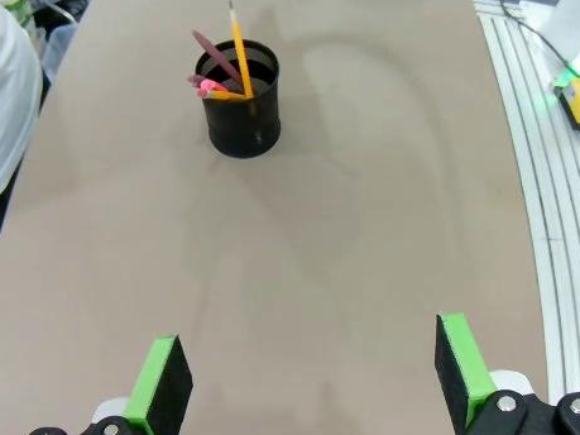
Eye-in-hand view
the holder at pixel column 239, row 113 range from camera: 0.43 m
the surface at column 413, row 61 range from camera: 0.56 m
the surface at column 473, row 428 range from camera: 0.09 m
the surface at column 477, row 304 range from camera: 0.43 m
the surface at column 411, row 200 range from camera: 0.48 m
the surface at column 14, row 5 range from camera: 1.41 m
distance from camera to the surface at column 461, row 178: 0.49 m
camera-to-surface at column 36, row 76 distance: 0.62 m
